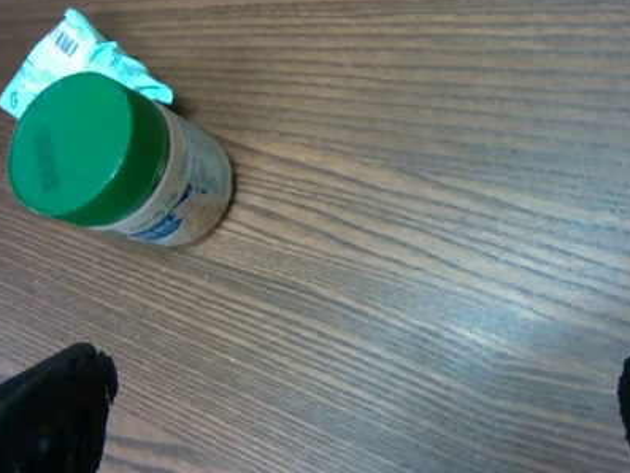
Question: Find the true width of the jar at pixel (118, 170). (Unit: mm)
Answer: 61 mm

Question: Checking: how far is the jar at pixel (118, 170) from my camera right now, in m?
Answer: 0.210 m

